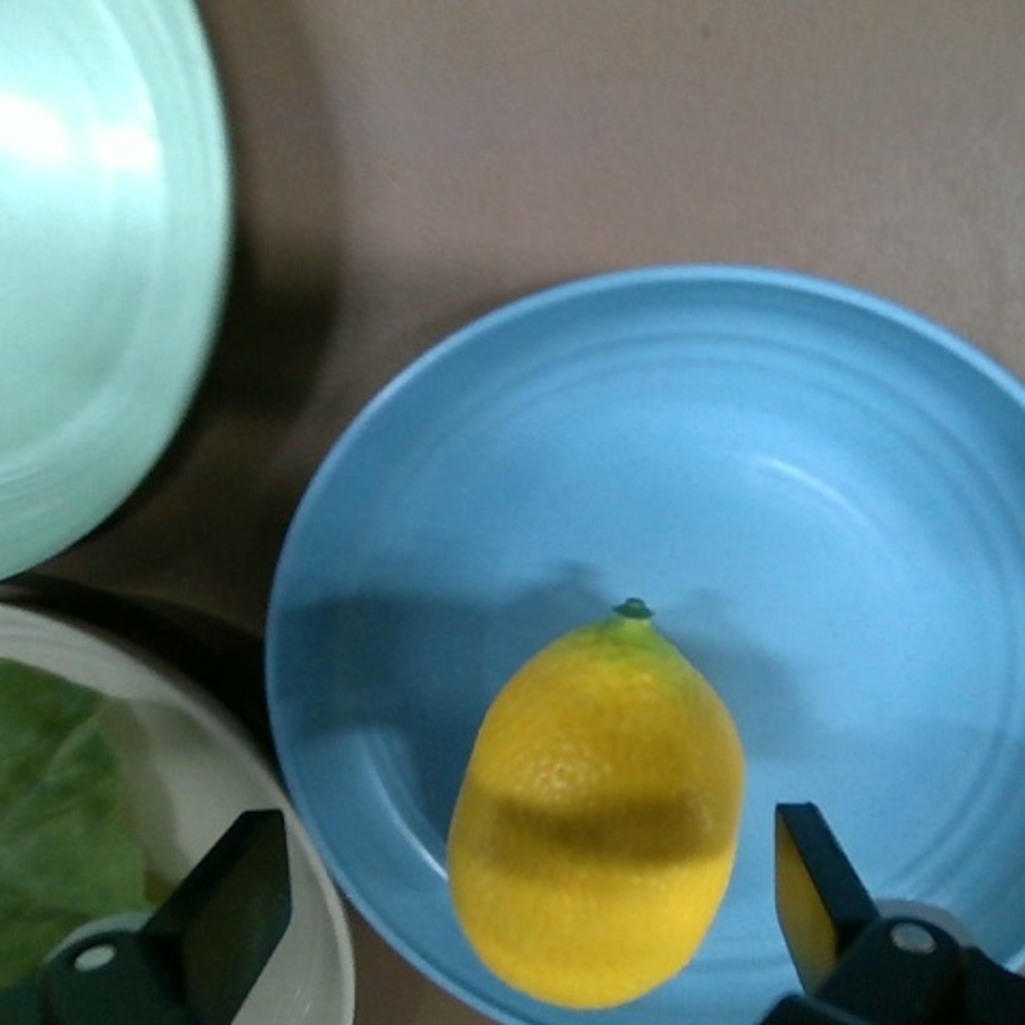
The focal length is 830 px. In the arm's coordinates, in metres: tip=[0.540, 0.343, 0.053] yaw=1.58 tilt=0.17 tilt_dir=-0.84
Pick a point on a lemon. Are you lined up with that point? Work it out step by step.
Lemon: at (594, 827)
Spot straight below the gripper: (533, 816)
Offset right in the picture ≈ 0.013 m
Offset up in the picture ≈ 0.002 m
Picture right, in the arm's axes = (cos(yaw), sin(yaw)) = (cos(1.58), sin(1.58)) = (-0.009, 1.000)
Picture up, in the arm's axes = (-sin(yaw), cos(yaw)) = (-1.000, -0.009)
Move = offset right × picture right + offset up × picture up = 0.013 × (-0.009, 1.000) + 0.002 × (-1.000, -0.009) = (-0.002, 0.013) m
Target = tip + move = (0.540, 0.343) + (-0.002, 0.013) = (0.538, 0.356) m
Distance to move = √((-0.002)² + 0.013²) = 0.013 m
Lined up (within 0.02 m)? 0.013 < 0.02, so yes
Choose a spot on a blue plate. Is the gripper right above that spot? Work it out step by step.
Blue plate: at (855, 522)
Spot straight below the gripper: (533, 816)
Offset right in the picture ≈ 0.068 m
Offset up in the picture ≈ 0.049 m
Picture right, in the arm's axes = (cos(yaw), sin(yaw)) = (cos(1.58), sin(1.58)) = (-0.009, 1.000)
Picture up, in the arm's axes = (-sin(yaw), cos(yaw)) = (-1.000, -0.009)
Move = offset right × picture right + offset up × picture up = 0.068 × (-0.009, 1.000) + 0.049 × (-1.000, -0.009) = (-0.050, 0.068) m
Target = tip + move = (0.540, 0.343) + (-0.050, 0.068) = (0.490, 0.411) m
Distance to move = √((-0.050)² + 0.068²) = 0.084 m
Lined up (within 0.02 m)? 0.084 ≥ 0.02, so no
